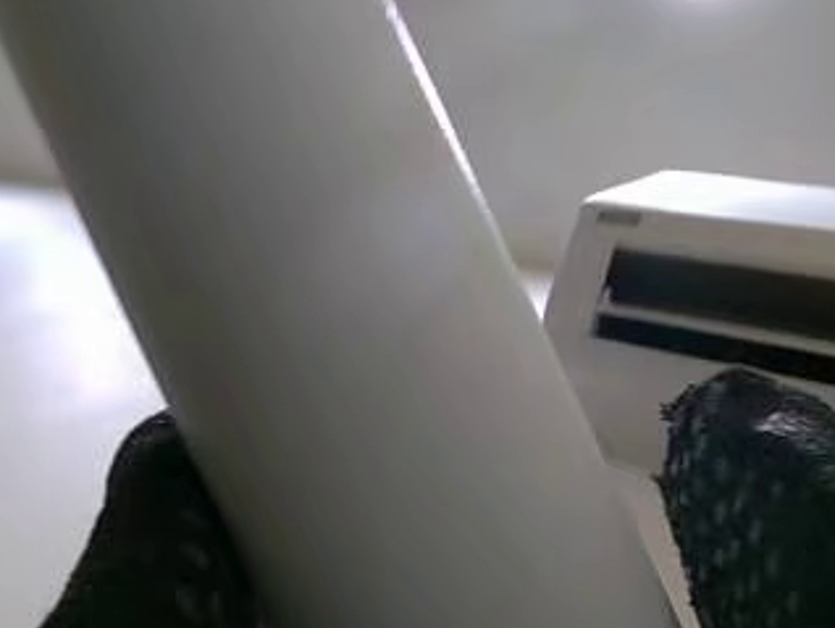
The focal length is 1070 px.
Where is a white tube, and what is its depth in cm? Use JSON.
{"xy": [190, 9], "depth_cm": 6.8}
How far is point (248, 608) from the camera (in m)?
0.075
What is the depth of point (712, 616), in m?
0.079
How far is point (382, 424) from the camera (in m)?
0.072
